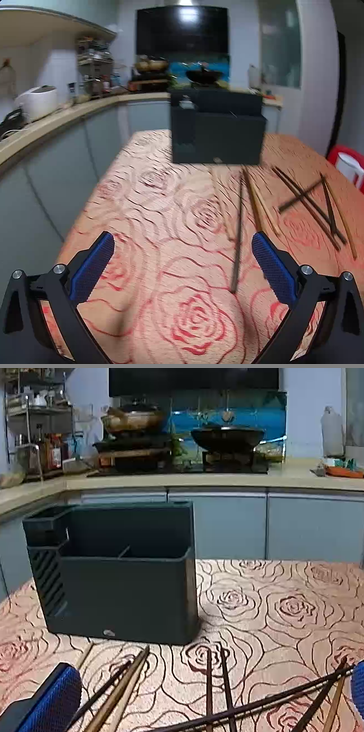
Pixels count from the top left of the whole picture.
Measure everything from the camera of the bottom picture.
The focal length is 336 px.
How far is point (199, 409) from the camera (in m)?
1.561
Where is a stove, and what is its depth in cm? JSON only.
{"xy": [147, 460], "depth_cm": 136.1}
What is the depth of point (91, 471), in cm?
149.6
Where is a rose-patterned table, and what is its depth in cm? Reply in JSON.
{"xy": [301, 612], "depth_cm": 46.8}
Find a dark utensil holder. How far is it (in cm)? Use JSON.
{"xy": [121, 591], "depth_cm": 38.0}
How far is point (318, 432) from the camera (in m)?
1.537
